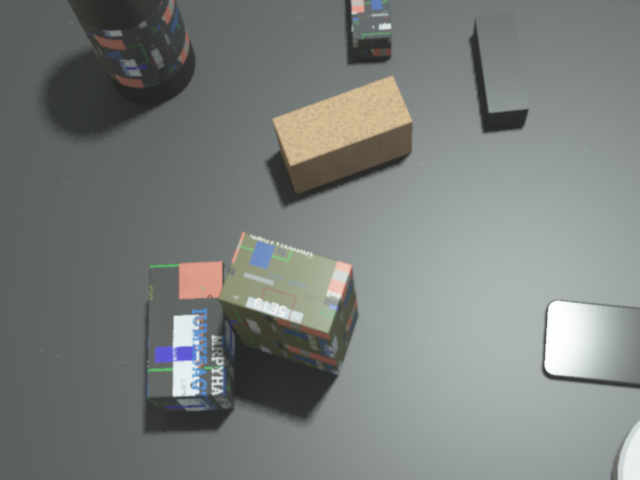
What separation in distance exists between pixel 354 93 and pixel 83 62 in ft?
0.965

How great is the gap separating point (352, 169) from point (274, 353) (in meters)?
0.190

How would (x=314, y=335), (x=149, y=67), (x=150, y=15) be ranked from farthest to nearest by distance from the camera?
(x=149, y=67)
(x=150, y=15)
(x=314, y=335)

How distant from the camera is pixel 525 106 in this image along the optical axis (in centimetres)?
110.2

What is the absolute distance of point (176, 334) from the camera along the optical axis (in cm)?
101.8

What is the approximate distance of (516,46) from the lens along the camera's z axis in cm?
112.1

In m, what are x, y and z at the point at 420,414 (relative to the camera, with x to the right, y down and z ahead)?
(0.090, 0.156, 1.058)

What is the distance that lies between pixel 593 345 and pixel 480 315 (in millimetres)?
104

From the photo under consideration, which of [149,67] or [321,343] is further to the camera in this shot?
[149,67]

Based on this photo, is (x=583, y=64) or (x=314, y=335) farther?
(x=583, y=64)

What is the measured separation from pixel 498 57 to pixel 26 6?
482mm

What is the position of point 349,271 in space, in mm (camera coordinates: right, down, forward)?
(23, 25, 930)

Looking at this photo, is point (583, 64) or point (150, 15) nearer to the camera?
point (150, 15)

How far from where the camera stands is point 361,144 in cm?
107.0

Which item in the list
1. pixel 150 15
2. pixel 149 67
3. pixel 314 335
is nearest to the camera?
pixel 314 335

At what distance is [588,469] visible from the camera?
1034 mm

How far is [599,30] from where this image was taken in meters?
1.160

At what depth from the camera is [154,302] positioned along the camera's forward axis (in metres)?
1.028

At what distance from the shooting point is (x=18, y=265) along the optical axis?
1.125m

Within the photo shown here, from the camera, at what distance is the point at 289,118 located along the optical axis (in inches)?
42.19

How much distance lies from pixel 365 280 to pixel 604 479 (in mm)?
276

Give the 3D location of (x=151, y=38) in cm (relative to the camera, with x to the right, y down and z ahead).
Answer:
(-15.0, -17.9, 105.1)

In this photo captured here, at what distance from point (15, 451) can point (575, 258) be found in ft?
1.775
